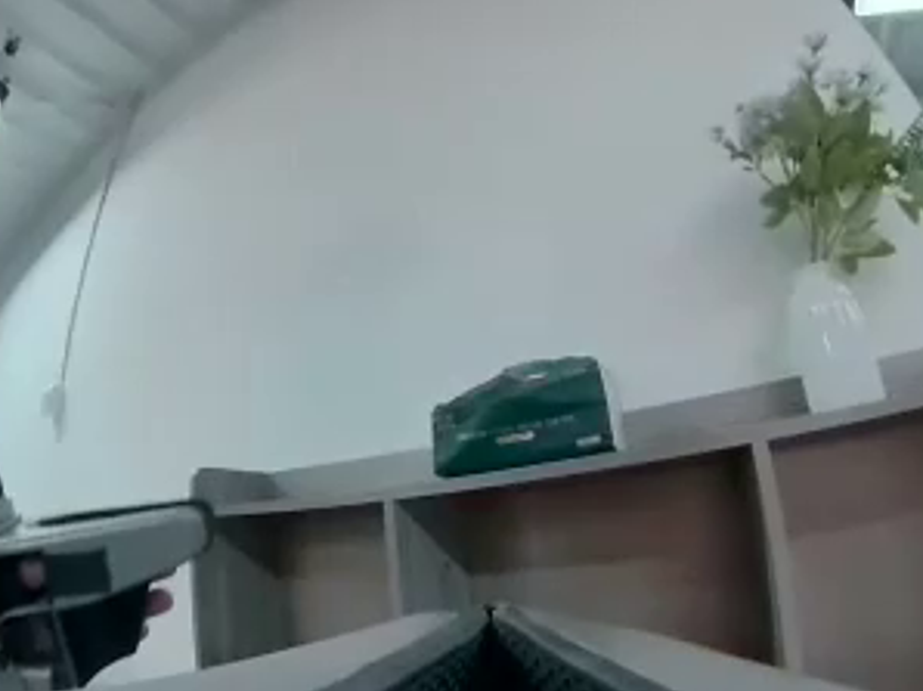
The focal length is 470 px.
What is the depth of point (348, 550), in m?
0.56
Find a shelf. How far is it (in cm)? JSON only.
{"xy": [865, 416], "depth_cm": 29.2}
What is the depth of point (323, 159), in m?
0.80
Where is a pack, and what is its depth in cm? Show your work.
Pixel: (528, 416)
Opposite edges: (431, 430), (608, 401)
Size in the image = sqrt((608 - 431)^2 + (430 - 401)^2) = 179 px
Real size: about 15.9 cm
Depth = focal length * real size / size in the image = 470 * 15.9 / 179 = 41.7 cm
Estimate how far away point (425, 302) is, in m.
0.62
